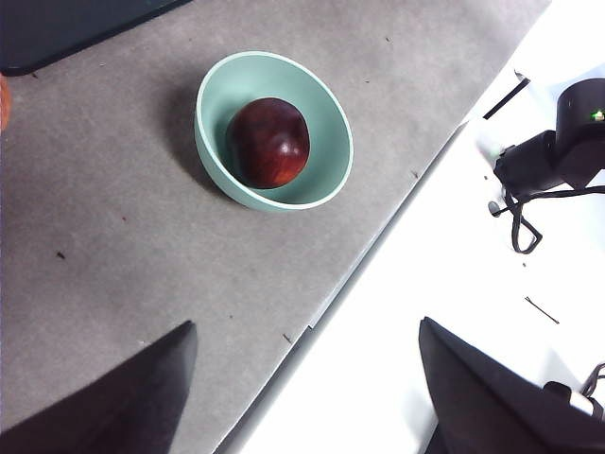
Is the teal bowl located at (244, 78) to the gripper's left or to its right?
left
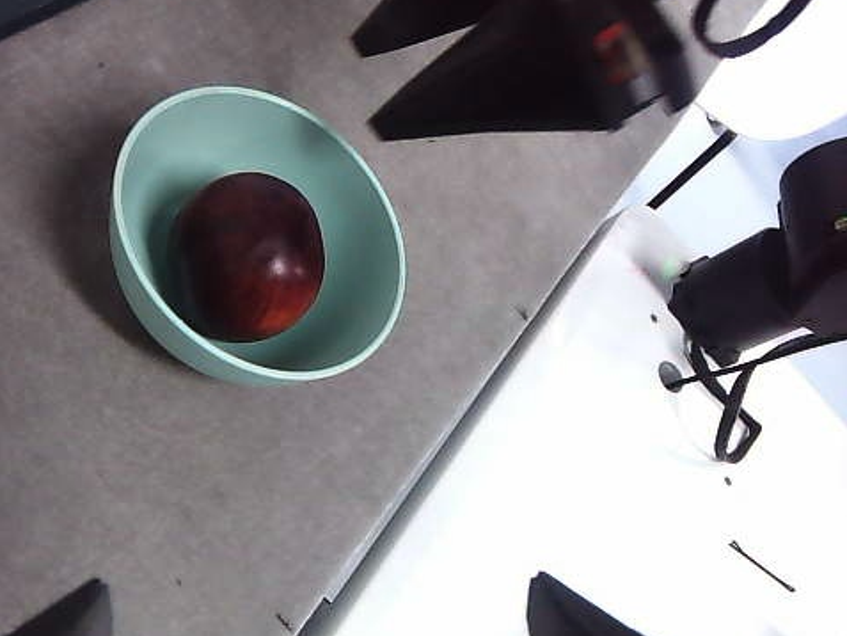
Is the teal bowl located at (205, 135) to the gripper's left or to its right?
left
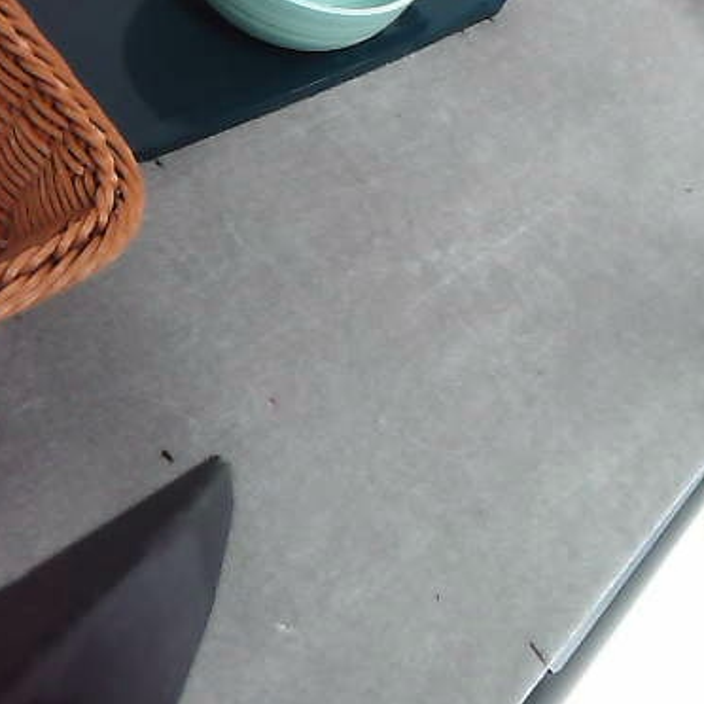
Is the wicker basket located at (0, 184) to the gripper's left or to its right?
left
